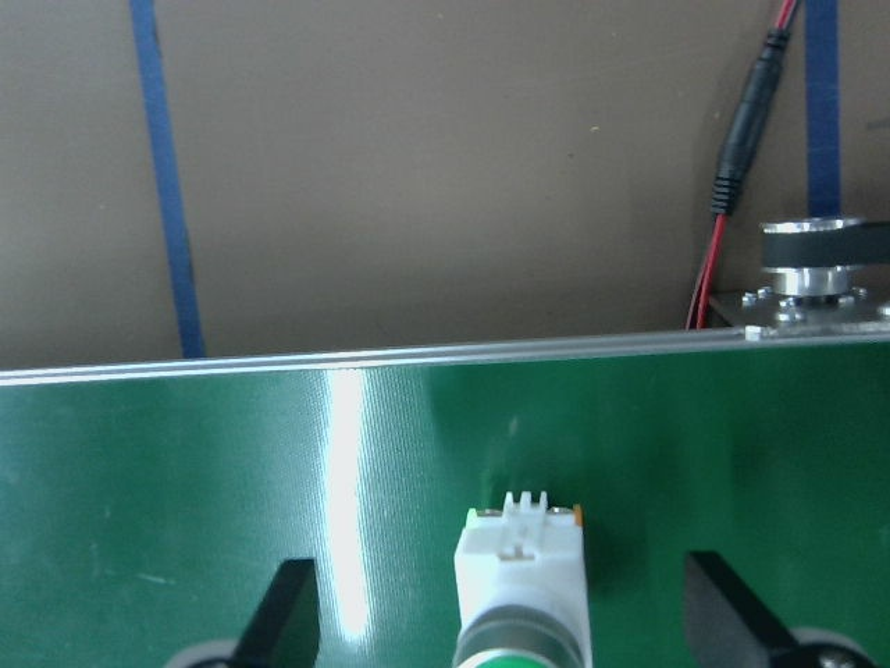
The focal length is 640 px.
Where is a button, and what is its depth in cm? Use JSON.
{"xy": [520, 585], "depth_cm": 15.8}
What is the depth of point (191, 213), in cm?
26.0
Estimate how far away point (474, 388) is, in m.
0.178
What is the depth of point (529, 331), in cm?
24.2
